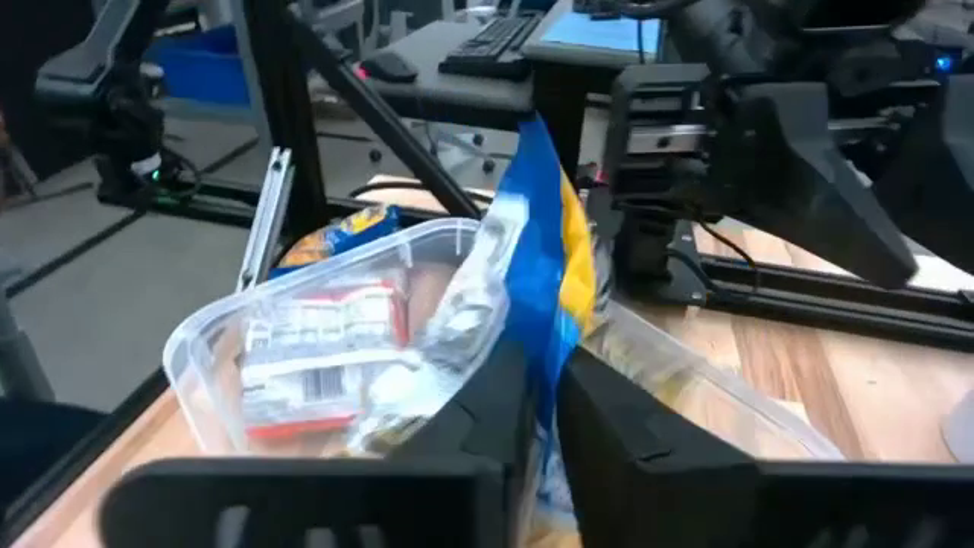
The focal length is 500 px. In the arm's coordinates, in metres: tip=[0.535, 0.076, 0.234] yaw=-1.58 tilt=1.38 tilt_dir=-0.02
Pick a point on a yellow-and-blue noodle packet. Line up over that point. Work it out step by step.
Yellow-and-blue noodle packet: pixel (536, 259)
Going straight down, the gripper lands at: (538, 360)
Gap right in the image ≈ -0.002 m
Gap up in the image ≈ 0.006 m
Image right, in the arm's axes = (cos(yaw), sin(yaw)) = (cos(-1.58), sin(-1.58)) = (-0.009, -1.000)
Image up, in the arm's axes = (-sin(yaw), cos(yaw)) = (1.000, -0.009)
Move = gap right × image right + gap up × image up = -0.002 × (-0.009, -1.000) + 0.006 × (1.000, -0.009) = (0.006, 0.002) m
Target = tip + move = (0.535, 0.076) + (0.006, 0.002) = (0.541, 0.078) m
Distance to move = √(0.006² + 0.002²) = 0.006 m
Lined up before moving (within 0.02 m)? 0.006 < 0.02, so yes
